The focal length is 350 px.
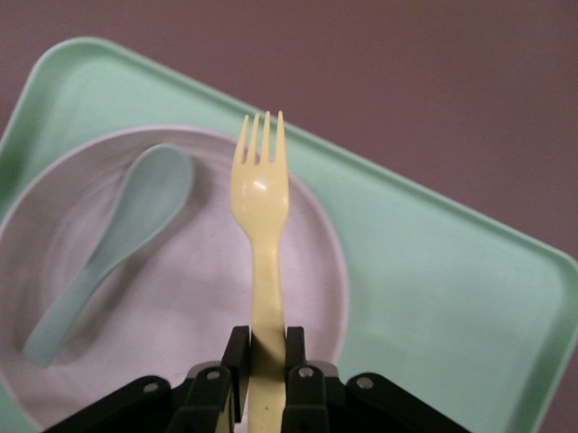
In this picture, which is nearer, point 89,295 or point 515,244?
point 89,295

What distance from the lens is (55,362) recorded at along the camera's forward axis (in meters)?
0.205

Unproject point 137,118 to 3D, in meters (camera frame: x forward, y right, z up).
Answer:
(0.211, -0.093, 0.060)

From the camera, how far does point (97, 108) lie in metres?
0.209

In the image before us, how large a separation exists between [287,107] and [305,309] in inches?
5.02

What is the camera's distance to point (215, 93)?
0.205 metres

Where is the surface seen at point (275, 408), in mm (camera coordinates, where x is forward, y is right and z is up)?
(132, -6, -72)

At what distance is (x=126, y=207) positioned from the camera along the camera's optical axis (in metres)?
0.193

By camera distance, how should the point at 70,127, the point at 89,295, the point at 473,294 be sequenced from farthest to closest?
the point at 473,294, the point at 70,127, the point at 89,295

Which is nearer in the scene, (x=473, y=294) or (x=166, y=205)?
(x=166, y=205)

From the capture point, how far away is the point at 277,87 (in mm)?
219

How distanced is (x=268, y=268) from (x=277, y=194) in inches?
1.19

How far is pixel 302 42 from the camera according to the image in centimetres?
22.0

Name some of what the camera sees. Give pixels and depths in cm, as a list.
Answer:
- fork (259, 198): 14.1 cm
- plate (181, 297): 21.4 cm

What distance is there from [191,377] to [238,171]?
0.078 meters

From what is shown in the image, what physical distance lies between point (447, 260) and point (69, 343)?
242mm

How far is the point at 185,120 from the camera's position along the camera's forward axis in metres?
0.213

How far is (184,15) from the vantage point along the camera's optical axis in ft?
0.704
